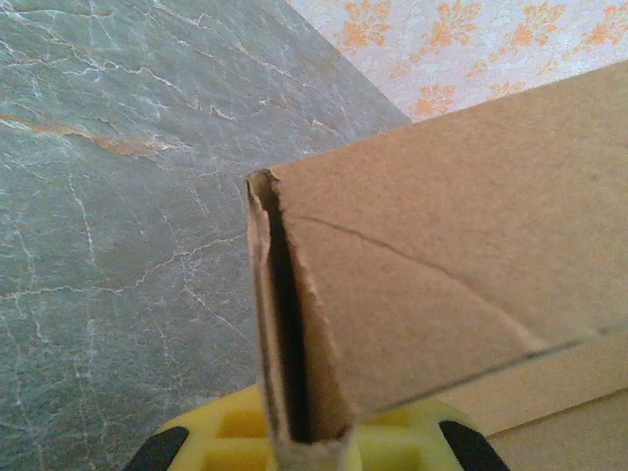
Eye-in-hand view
How far away from the viewer does the point at [230, 371] sit? Roughly is fine. Use a full sentence.
The estimated depth of the point at [230, 371] from the camera is 5 inches.
Is the point at [47, 344] out past 2 inches from the camera?
yes
Straight-line distance, the point at [515, 75] to the point at [585, 227]? Roughly is fine. Use a full sentence.
The direct distance between the point at [515, 75] and the point at [585, 227] works out to 19 inches.
So how far away from us is the point at [480, 48] in this picture? Roughly is fine. Use a full sentence.
From the viewpoint of this photo, the point at [480, 48] is 16 inches away.
Do you think the point at [515, 75] or the point at [585, 227] is closer to the camera? Use a full sentence.
Between the point at [515, 75] and the point at [585, 227], the one closer to the camera is the point at [585, 227].
Distance of the point at [480, 48] relative to the point at [230, 371]? Roughly is fine. Use a full sentence.
A string stretched from the point at [230, 371] to the point at [480, 48] would measure 17 inches.
